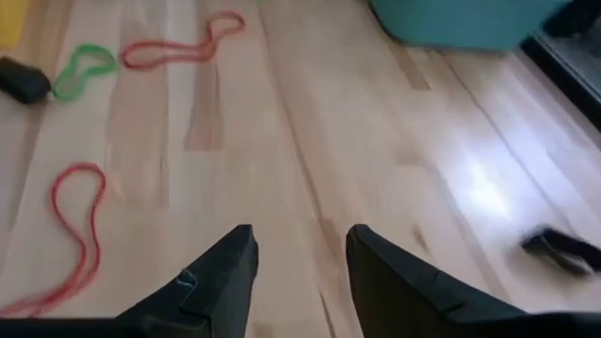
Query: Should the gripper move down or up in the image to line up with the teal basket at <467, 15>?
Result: up
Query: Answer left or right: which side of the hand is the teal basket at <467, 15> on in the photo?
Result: right
